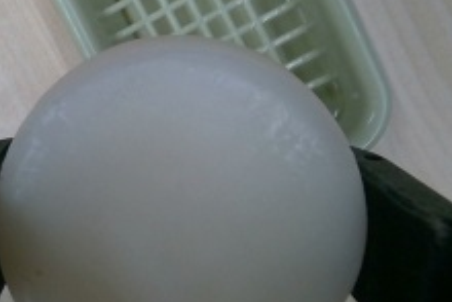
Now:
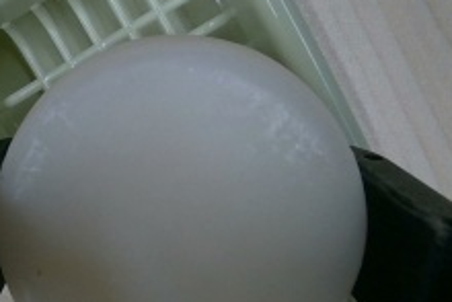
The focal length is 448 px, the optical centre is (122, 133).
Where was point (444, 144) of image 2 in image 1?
[421, 47]
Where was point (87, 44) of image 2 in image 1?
out of view
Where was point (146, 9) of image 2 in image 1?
out of view
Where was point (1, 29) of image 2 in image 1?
out of view
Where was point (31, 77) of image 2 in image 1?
out of view
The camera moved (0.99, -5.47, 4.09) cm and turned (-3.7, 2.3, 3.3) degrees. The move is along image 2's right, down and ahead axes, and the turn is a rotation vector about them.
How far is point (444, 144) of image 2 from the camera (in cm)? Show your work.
In image 1: (421, 47)
Lens distortion: small
Corrected for the turn = (421, 47) rotated by (3.7, -2.3, -3.3) degrees = (394, 3)
Shift in y = 3 − 144 = -141 px
Pixels from centre = 3 − 133 = -130 px
Depth = (focal length × move down − pixels from centre × move ahead) ÷ shift = (448 × (-5.47) − (-130) × 4.09) ÷ (-141) = (-2450.56 − (-531.7)) ÷ (-141) = -1918.86 ÷ (-141) = 13.6 cm
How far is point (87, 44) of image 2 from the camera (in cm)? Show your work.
In image 1: out of view, so can't triangulate
Depth by eye ≈ 11.7 cm
